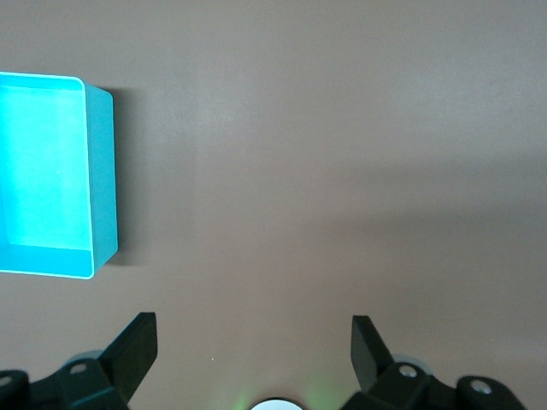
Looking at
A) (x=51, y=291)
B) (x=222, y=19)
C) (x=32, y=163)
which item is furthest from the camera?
(x=51, y=291)

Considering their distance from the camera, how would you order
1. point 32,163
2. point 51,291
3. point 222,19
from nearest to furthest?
point 222,19
point 32,163
point 51,291

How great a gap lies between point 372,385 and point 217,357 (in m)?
0.652

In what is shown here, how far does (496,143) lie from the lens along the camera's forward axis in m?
0.579

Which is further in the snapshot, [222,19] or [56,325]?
[56,325]

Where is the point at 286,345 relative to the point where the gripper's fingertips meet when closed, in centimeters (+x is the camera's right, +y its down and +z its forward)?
(3.2, 21.9, 51.5)

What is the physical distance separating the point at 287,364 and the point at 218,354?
0.146 m

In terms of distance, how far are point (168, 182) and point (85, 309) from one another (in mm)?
328

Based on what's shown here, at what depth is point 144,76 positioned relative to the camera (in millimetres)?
575

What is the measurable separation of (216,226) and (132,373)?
0.508 metres

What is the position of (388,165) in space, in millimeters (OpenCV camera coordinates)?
(202, -78, 594)

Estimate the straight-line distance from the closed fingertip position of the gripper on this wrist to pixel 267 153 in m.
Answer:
0.462

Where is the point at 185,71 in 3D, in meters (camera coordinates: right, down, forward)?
(-0.158, -0.238, 0.571)

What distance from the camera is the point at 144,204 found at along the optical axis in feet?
2.053

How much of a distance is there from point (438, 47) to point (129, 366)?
0.630 meters

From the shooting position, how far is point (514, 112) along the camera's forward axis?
56.7cm

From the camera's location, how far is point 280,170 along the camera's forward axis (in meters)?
0.603

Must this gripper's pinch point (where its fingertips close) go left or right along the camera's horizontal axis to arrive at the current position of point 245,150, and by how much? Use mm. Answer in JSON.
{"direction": "left", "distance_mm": 44}

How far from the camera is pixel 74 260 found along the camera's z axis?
605 mm

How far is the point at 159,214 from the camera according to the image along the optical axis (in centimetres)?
62.9

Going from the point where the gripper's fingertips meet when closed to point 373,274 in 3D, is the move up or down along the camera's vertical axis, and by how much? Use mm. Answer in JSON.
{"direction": "down", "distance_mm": 65}

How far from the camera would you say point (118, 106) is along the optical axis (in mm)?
588

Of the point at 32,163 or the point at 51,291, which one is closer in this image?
the point at 32,163

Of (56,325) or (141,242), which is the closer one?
(141,242)

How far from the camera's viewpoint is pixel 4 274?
0.667m

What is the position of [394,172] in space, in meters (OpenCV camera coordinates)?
(0.213, -0.066, 0.596)

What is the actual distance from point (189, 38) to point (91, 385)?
0.583 m
